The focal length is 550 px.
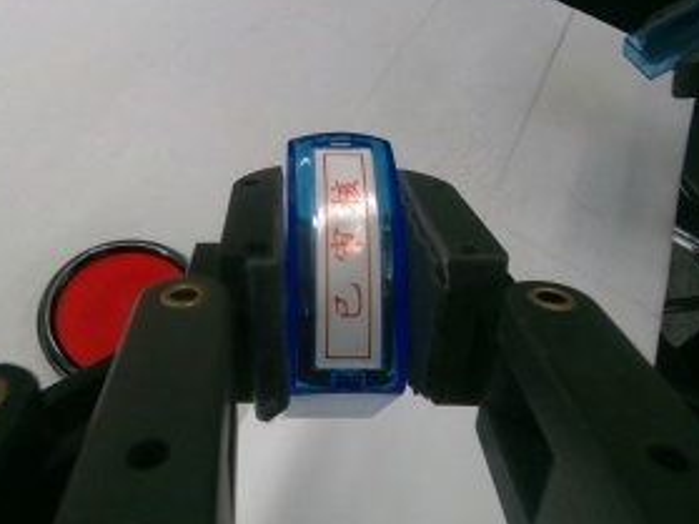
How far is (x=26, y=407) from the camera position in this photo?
0.057m

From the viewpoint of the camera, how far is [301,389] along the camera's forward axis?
0.101 m

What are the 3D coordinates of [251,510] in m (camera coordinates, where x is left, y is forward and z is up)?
(0.036, 0.197, -0.092)

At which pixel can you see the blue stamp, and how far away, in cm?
(341, 274), 10.0 cm

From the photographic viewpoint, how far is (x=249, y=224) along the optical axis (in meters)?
0.093

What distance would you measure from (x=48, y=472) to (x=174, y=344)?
21mm

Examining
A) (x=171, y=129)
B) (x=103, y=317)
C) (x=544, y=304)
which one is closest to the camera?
(x=544, y=304)

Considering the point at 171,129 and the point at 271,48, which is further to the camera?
the point at 271,48

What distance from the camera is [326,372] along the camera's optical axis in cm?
10.1

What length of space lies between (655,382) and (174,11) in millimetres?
338

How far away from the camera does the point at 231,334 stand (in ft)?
0.238

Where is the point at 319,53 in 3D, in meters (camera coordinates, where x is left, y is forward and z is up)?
(0.019, 0.339, 0.129)

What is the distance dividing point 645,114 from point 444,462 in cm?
30.2

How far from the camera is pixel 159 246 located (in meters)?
0.226

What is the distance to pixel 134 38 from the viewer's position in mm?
303

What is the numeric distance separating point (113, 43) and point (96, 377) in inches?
11.01

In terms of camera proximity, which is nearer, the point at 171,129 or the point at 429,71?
the point at 171,129

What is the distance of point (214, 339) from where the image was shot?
6.9cm
